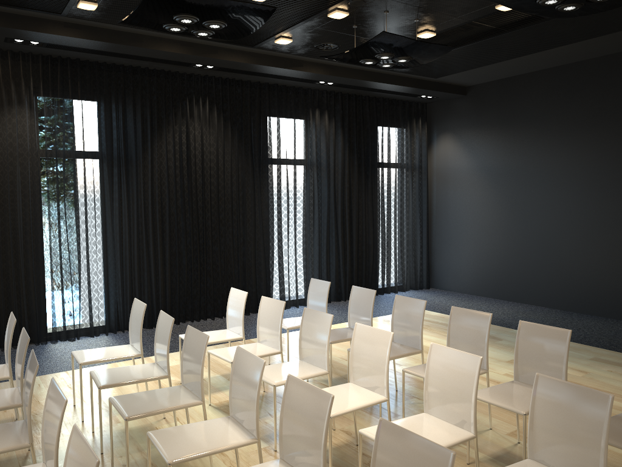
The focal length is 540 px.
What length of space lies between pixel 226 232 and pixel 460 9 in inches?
170

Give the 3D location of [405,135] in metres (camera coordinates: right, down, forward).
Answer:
(1.71, -1.77, 9.74)

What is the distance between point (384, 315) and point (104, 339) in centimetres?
387

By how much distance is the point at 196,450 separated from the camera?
2702 millimetres

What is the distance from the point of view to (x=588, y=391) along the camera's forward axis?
239cm

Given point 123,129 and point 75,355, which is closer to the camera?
point 75,355

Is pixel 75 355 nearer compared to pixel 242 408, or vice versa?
pixel 242 408

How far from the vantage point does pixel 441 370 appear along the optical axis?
308 centimetres

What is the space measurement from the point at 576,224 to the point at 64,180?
706cm

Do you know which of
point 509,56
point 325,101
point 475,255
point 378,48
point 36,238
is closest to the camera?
point 378,48

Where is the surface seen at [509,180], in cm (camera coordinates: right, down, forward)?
(326, -87, 883)

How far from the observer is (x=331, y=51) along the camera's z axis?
7.11 m

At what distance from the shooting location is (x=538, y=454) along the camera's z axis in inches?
101

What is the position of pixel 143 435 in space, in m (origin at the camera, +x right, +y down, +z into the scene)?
(-1.24, 1.49, 3.97)

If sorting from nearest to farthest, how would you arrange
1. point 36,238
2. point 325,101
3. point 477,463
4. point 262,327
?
point 477,463, point 262,327, point 36,238, point 325,101

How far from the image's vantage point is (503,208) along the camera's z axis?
8960mm

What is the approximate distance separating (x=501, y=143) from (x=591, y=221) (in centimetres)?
198

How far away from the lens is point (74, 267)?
265 inches

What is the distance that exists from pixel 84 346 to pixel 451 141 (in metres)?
6.94

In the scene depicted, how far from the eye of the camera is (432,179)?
1023cm

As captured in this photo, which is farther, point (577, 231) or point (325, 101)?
point (325, 101)

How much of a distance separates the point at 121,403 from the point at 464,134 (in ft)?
25.7

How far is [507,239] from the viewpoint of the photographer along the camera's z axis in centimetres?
892
